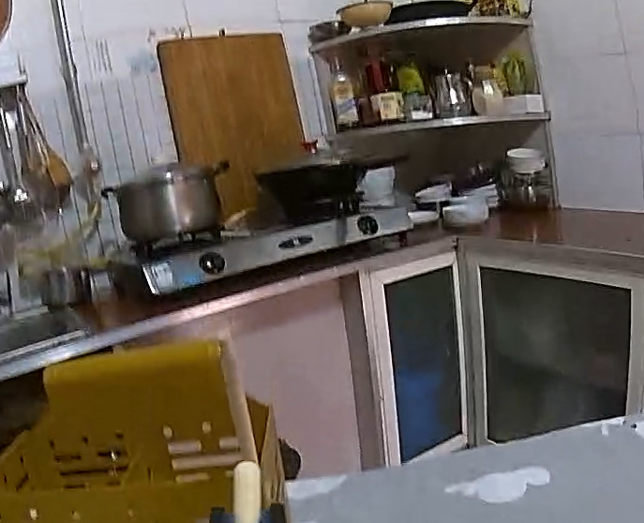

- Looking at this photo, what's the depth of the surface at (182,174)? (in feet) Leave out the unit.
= 4.2
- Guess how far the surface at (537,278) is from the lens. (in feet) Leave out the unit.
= 4.3
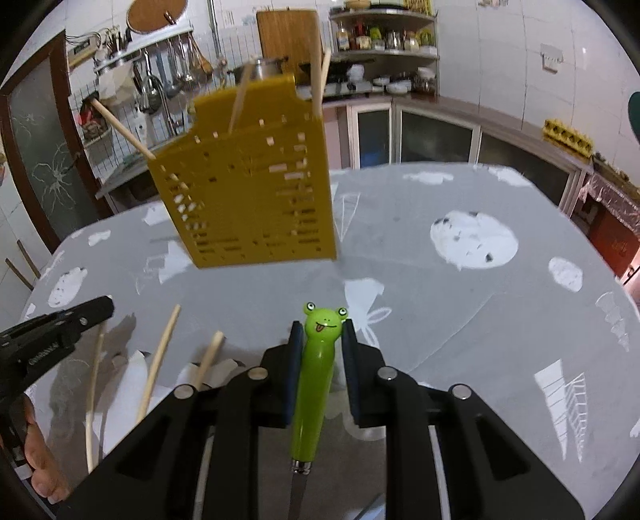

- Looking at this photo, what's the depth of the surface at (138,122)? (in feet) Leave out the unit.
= 3.0
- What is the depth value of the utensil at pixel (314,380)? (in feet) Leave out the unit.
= 0.3
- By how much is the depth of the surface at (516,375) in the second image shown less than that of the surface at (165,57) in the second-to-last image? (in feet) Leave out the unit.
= 4.9
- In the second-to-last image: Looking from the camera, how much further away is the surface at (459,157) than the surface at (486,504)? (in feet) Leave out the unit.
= 5.6
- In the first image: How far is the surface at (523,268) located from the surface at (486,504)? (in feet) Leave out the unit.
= 3.4
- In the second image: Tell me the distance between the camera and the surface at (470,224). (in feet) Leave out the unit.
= 0.8
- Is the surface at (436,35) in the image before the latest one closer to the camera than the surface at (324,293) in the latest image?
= nope
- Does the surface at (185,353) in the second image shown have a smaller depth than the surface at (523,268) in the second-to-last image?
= yep
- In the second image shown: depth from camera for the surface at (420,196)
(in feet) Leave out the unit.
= 0.9
